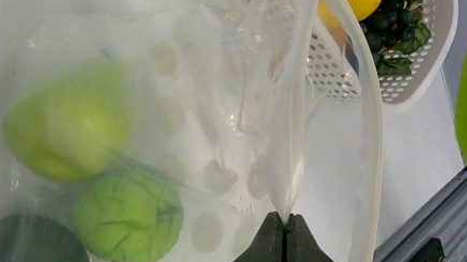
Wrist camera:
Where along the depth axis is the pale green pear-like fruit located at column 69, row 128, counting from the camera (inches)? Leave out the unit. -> 10.5
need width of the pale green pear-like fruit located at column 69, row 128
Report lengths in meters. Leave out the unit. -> 0.083
